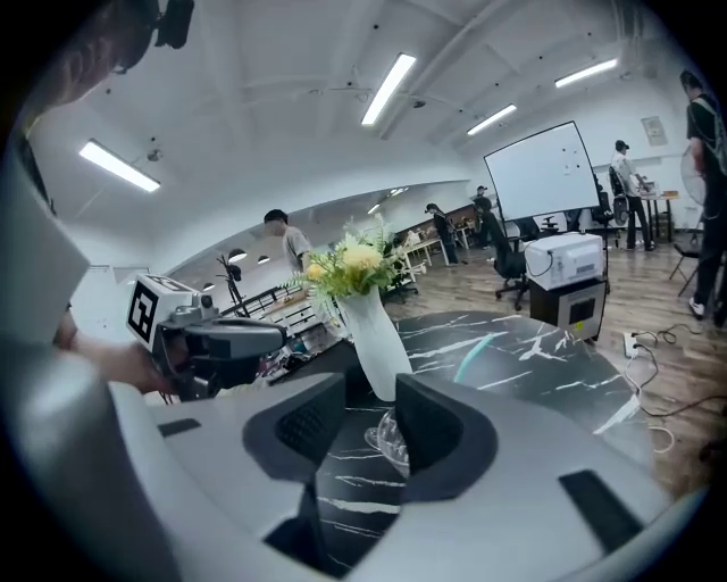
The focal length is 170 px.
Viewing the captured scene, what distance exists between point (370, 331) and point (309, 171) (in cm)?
357.1

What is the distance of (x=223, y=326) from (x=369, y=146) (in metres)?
4.34

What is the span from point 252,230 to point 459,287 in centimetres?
374.2

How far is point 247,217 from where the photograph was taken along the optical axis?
8.221 feet

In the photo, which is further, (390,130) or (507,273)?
(390,130)

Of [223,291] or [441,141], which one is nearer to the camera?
[441,141]

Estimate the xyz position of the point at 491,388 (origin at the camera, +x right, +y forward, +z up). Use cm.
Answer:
(22.5, 24.8, -18.3)

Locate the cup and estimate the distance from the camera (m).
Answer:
(391,439), 0.232 m

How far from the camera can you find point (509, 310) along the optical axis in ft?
4.91

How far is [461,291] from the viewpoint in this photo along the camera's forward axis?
7.914 ft

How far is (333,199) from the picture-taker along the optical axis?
116.96 inches

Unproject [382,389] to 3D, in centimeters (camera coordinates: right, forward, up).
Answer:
(2.7, 30.6, -19.7)

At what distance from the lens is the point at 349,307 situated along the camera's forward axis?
0.915 ft

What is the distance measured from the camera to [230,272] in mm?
2138

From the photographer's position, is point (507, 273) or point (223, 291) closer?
point (507, 273)

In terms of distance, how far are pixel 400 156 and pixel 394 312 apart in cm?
354.6

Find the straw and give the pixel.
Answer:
[474,354]

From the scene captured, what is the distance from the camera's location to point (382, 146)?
3214 millimetres

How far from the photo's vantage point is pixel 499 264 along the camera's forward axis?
4.976 ft
